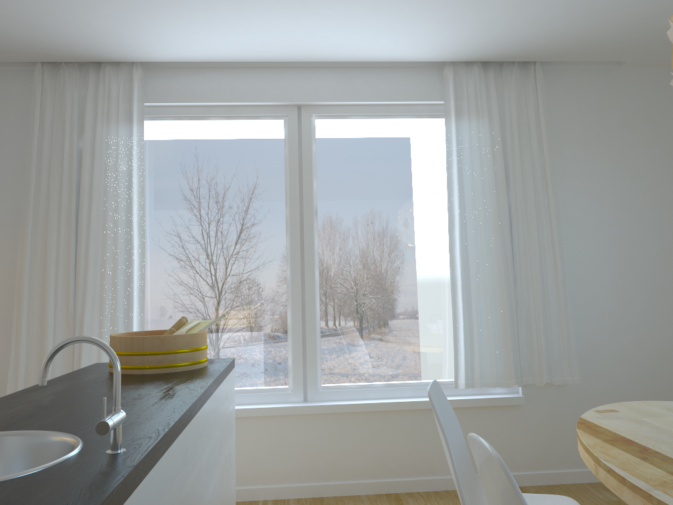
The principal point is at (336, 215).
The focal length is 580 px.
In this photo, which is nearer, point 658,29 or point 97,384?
point 97,384

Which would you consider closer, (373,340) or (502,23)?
(502,23)

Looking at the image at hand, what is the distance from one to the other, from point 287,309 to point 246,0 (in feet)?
6.11

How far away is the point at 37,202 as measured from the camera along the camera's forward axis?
3.57 m

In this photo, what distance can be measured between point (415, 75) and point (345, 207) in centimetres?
100

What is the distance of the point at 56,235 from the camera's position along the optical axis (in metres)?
3.54

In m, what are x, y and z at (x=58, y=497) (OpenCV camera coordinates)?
(-0.41, 0.41, 0.85)

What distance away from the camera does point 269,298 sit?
3.74 metres

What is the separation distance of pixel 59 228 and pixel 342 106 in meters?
1.94

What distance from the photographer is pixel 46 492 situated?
872 millimetres

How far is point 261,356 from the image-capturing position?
3687 mm

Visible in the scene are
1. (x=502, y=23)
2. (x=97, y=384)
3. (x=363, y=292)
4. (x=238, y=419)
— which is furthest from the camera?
(x=363, y=292)

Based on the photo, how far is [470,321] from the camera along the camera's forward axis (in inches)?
144

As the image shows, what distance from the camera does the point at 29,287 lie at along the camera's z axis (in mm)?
3498

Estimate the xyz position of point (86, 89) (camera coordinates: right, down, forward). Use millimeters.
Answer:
(-1581, -796, 3678)

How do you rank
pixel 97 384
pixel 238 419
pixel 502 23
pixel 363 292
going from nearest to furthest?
pixel 97 384, pixel 502 23, pixel 238 419, pixel 363 292

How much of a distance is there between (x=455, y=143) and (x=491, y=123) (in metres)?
0.29

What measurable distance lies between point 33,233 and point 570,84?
3608 mm

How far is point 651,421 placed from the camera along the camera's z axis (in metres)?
2.13

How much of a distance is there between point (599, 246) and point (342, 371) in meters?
1.87

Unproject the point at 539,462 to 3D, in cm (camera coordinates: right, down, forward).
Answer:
(127, 154, 363)

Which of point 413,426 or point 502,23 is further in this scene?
point 413,426

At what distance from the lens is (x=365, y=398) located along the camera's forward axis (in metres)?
3.66
